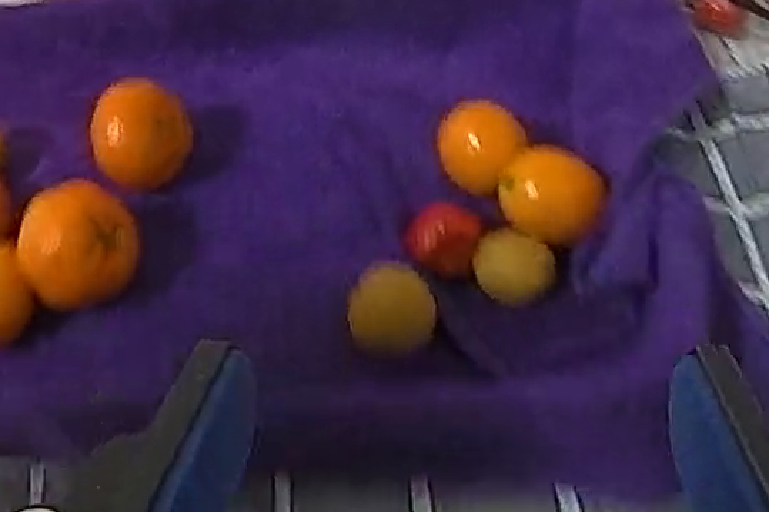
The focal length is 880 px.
Jaw opening for the yellow-green fruit located at [393, 311]? Answer in a sentence.
The width of the yellow-green fruit located at [393, 311] is 1.1 in.
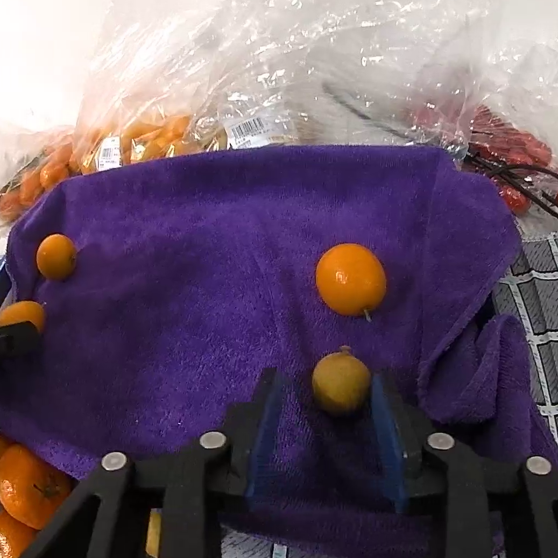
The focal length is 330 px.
Jaw opening for the yellowish round fruit located at [339, 379]? Answer in a sentence.
The width of the yellowish round fruit located at [339, 379] is 0.9 in.
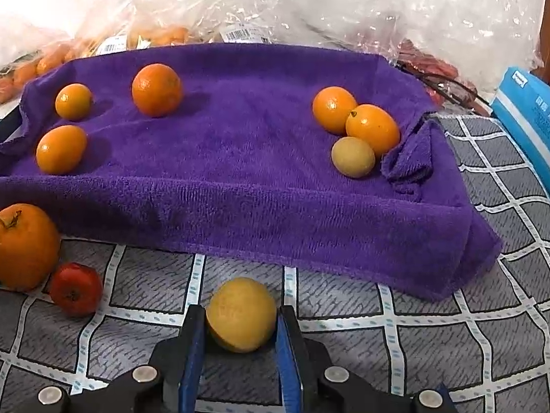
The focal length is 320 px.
Jaw opening for the pale yellow round fruit located at [241, 313]? Answer in a sentence.
The width of the pale yellow round fruit located at [241, 313] is 1.0 in.
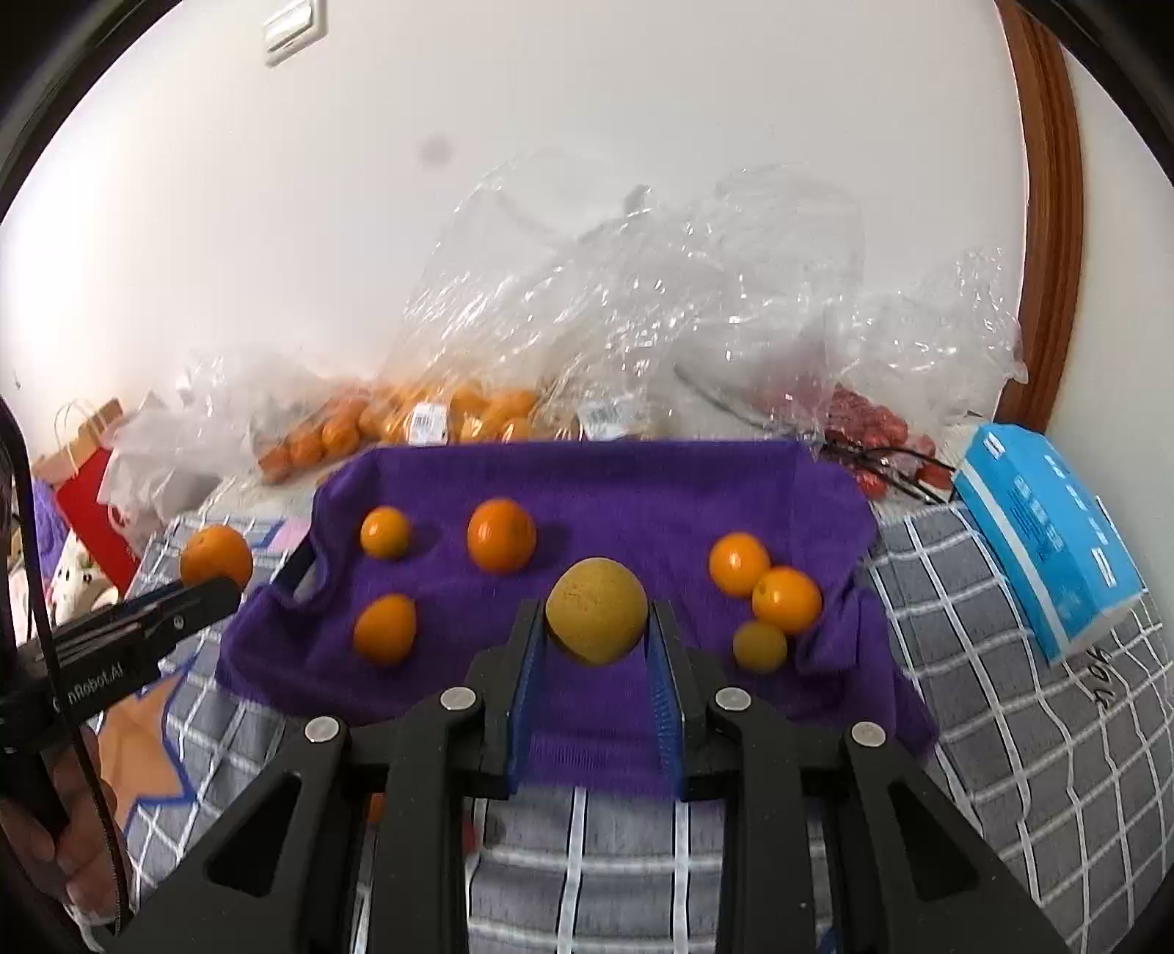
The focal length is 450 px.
Jaw opening for the orange located at [503, 534]? Answer in a sentence.
The width of the orange located at [503, 534] is 1.6 in.
